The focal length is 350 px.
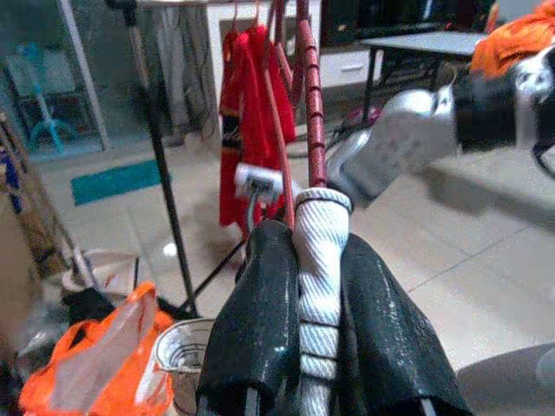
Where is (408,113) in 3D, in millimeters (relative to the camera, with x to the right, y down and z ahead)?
(103, -75, 285)

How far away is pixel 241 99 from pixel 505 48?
888 millimetres

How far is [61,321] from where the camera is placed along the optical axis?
0.937m

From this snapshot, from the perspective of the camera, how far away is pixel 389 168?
0.312 metres

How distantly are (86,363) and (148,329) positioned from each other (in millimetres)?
130

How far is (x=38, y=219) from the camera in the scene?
3.750ft

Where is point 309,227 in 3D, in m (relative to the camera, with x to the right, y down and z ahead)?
(0.006, 0.005, 0.079)

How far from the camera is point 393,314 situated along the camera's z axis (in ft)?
0.205

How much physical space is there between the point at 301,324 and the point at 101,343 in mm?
810

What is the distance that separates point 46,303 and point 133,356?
0.439m

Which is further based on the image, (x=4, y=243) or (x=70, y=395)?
(x=4, y=243)

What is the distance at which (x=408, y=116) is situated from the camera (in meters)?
0.285

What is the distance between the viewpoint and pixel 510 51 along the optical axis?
1.154m

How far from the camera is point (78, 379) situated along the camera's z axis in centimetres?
69.6

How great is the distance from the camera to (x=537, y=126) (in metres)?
0.251

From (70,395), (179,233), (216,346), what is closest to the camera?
(216,346)

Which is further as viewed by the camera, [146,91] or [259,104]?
[259,104]
